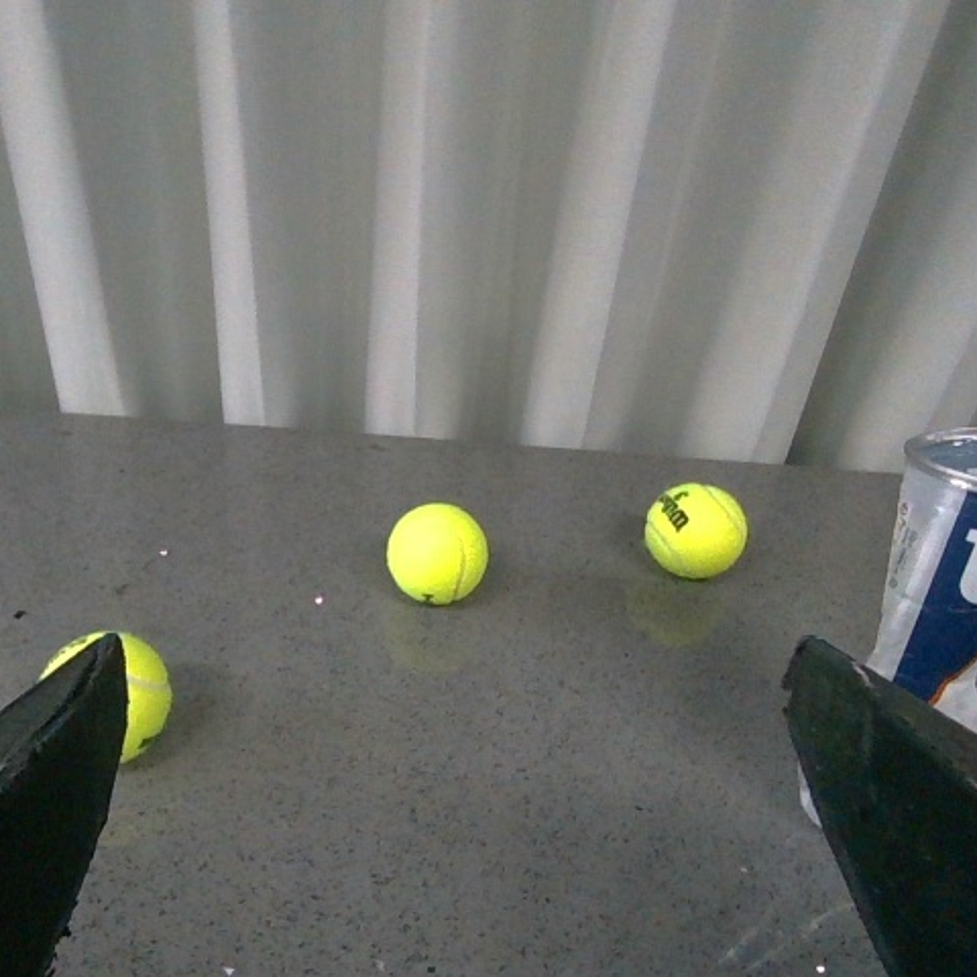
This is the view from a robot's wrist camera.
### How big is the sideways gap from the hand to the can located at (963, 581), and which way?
right: 22.5 centimetres

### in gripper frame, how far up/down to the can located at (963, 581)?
down: 11.8 centimetres

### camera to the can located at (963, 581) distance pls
31.9 centimetres

